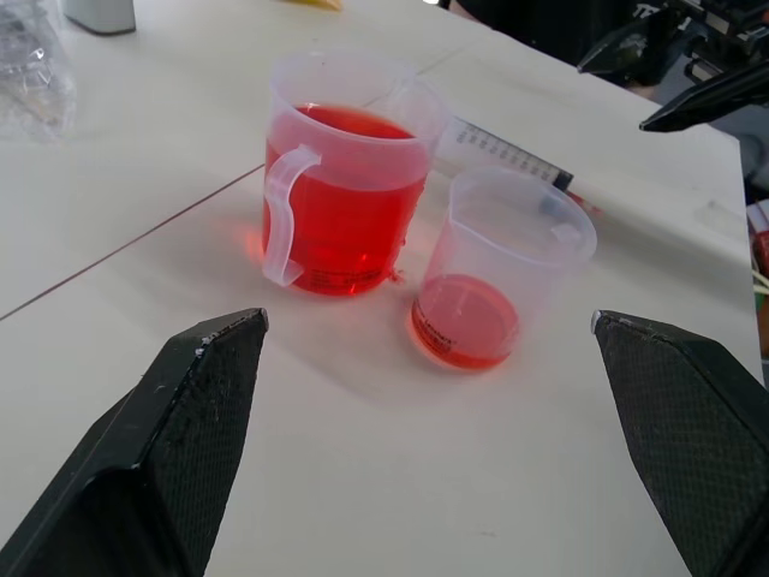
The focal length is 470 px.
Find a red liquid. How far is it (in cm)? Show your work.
Location: (465, 321)
Opposite edges: (418, 298), (512, 346)
Size in pixels = √((512 - 418)² + (346 - 298)²) = 106 px
Actual size ≈ 5.6 cm
Depth = focal length × actual size / size in pixels = 470 × 5.6 / 106 = 24.8 cm
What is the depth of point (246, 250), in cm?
27.8
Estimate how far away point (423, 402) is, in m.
0.240
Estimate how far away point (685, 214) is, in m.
0.447
